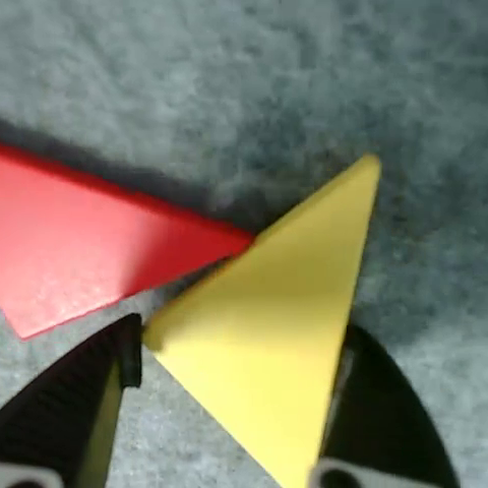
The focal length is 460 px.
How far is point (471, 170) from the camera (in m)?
0.099
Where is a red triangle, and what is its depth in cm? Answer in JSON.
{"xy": [60, 244], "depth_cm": 11.3}
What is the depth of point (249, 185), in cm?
10.9
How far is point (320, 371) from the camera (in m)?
0.108
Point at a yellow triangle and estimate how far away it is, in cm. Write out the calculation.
Pixel: (250, 340)
Endpoints: (187, 291), (345, 325)
Span in pixels = sqrt((345 - 187)^2 + (325 - 291)^2) = 162 px
True span: about 3.7 cm
Distance = focal length * true span / span in pixels = 460 * 3.7 / 162 = 10.5 cm
